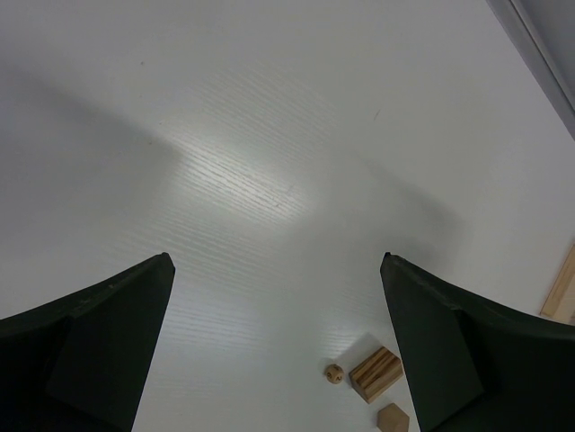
Of pixel (308, 144) and pixel (225, 22), the shallower in depth is pixel (225, 22).
The depth of pixel (15, 87) is eight inches.
The photo places pixel (290, 194) at a depth of twelve inches.
Pixel (101, 143) sits nine inches from the camera.
The vector from pixel (225, 22) to pixel (290, 194) has a length of six inches.
Along the camera's viewing axis, pixel (91, 153) is nine inches out.
